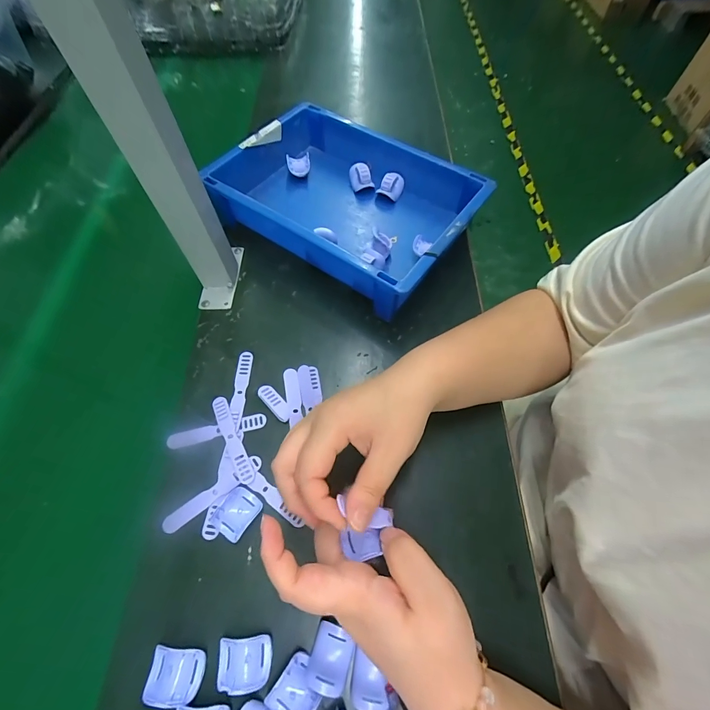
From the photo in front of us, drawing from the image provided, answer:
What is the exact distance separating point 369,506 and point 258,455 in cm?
14.9

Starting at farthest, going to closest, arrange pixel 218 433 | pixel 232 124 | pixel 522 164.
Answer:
pixel 522 164 > pixel 232 124 > pixel 218 433

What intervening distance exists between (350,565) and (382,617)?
0.031 meters

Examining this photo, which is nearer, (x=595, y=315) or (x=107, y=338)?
(x=595, y=315)

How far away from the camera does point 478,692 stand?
188 mm

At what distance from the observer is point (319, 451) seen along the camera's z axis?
0.730ft

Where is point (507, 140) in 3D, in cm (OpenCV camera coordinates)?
(85.0, -119.6, 193.0)

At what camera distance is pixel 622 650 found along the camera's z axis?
0.200m

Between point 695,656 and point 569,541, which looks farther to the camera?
point 569,541

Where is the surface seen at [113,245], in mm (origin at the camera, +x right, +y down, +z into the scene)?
(-550, -249, 789)

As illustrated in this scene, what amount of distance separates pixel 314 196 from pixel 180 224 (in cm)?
21.6

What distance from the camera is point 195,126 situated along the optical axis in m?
0.880

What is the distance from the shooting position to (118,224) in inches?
30.45

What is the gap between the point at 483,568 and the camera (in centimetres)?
29.0

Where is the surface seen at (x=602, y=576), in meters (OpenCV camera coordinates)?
(0.152, 0.136, 0.212)

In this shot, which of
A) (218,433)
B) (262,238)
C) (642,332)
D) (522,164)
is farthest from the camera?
(522,164)

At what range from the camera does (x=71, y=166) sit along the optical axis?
0.726m

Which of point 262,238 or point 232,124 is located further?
point 232,124

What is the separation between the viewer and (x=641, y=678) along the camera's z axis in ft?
0.612

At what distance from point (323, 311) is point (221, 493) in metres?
0.219

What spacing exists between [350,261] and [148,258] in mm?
692

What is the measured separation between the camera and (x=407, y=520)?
0.306m

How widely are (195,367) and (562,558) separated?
382mm
